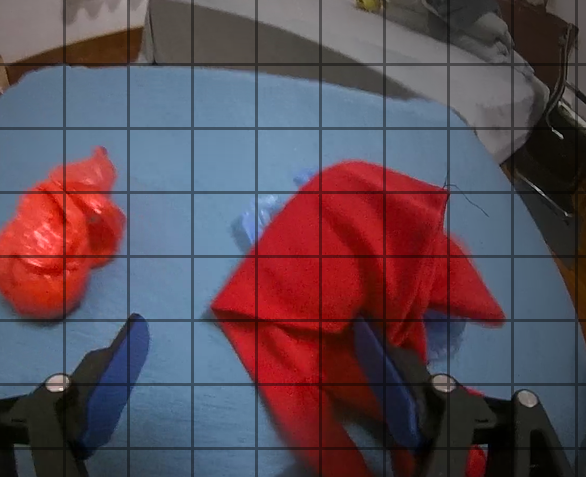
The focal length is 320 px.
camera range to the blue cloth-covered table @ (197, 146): 8in.
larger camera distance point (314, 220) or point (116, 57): Point (116, 57).
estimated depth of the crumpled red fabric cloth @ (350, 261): 4in.
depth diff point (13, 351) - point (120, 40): -63in.
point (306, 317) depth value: 4in.
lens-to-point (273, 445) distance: 4in.
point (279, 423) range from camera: 4in.
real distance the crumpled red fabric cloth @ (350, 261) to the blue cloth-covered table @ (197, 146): 6in.
